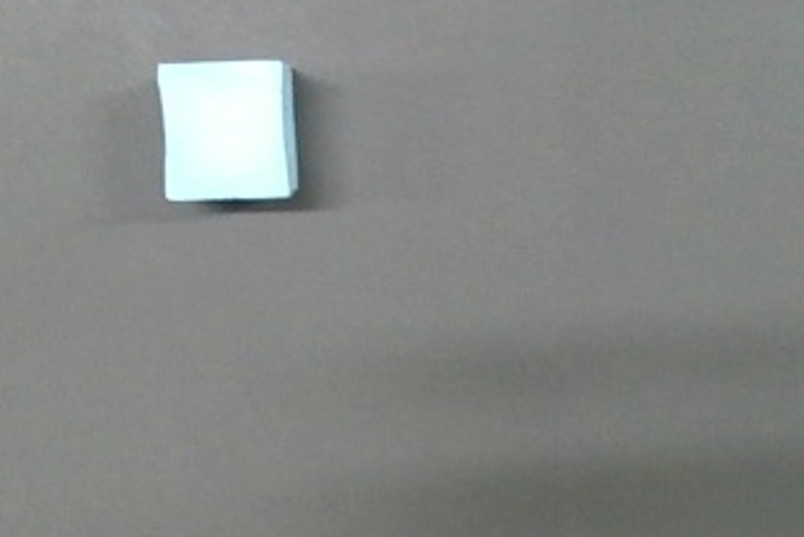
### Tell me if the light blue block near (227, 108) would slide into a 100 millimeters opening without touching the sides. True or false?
True.

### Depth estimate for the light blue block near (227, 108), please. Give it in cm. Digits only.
46.0

